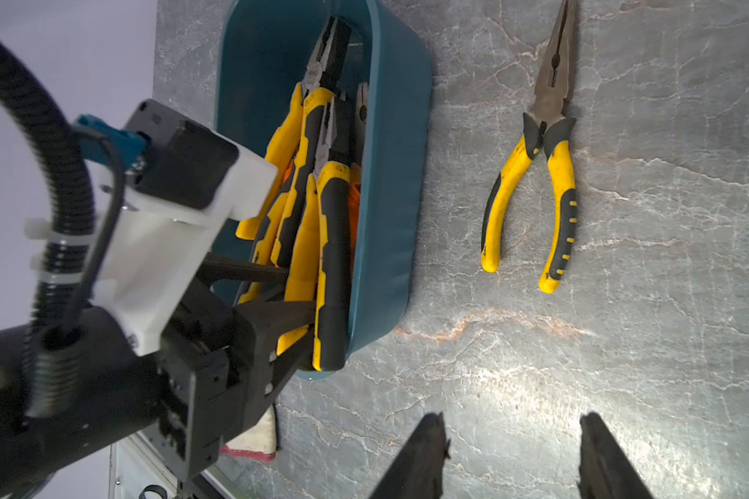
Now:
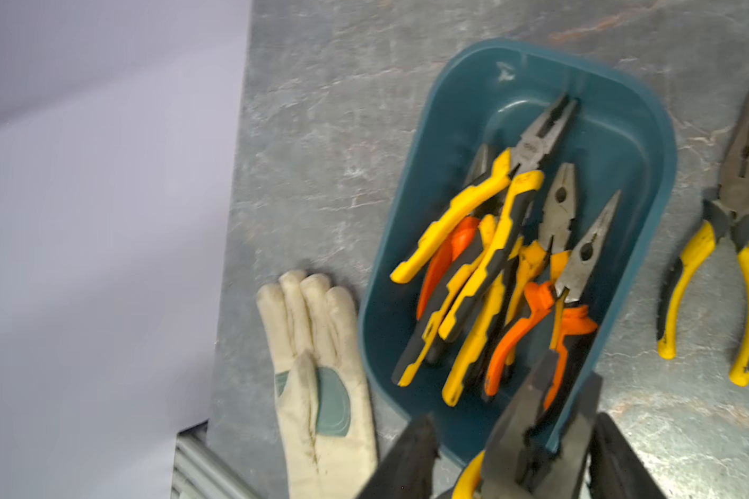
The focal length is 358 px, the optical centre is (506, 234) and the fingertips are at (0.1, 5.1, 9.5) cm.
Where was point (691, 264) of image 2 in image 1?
[507, 177]
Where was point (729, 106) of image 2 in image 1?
[550, 19]
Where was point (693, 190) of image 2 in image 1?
[520, 106]
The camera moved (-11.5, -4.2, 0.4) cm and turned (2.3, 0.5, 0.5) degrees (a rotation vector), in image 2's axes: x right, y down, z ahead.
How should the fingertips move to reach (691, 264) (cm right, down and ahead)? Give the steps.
Match in image 1: (507, 177)
Lens distortion: small
With the camera's turn undone = (507, 177) rotated by (-2.3, -0.5, -0.5) degrees = (503, 192)
Parallax in x = 503 − 691 = -188 px
Pixels from centre = 503 − 506 = -3 px
Depth = (focal length × move right − pixels from centre × move ahead) ÷ parallax = (358 × (-11.5) − (-3) × 0.4) ÷ (-188) = (-4117 − (-1.2)) ÷ (-188) = -4115.8 ÷ (-188) = 21.9 cm
Right of the camera ≈ 11.4 cm
Down from the camera ≈ 1.7 cm
From the fingertips = (right, down, depth) − fingertips = (11.4, 1.7, 21.9) − (0.1, 5.1, 9.5) = (11.3, -3.4, 12.4) cm
Would closing now pinch that exact spot? no
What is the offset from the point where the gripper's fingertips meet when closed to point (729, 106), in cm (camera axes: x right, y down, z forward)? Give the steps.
Match in image 1: (550, 19)
Lens distortion: small
With the camera's turn undone = (550, 19) rotated by (-2.3, -0.5, -0.5) degrees = (544, 38)
Parallax in x = 544 − 729 = -185 px
Pixels from centre = 544 − 506 = 38 px
Depth = (focal length × move right − pixels from centre × move ahead) ÷ parallax = (358 × (-11.5) − 38 × 0.4) ÷ (-185) = (-4117 − 15.2) ÷ (-185) = -4132.2 ÷ (-185) = 22.3 cm
Right of the camera ≈ 13.9 cm
Down from the camera ≈ -7.4 cm
From the fingertips = (right, down, depth) − fingertips = (13.9, -7.4, 22.3) − (0.1, 5.1, 9.5) = (13.8, -12.5, 12.8) cm
Would closing now pinch that exact spot? no
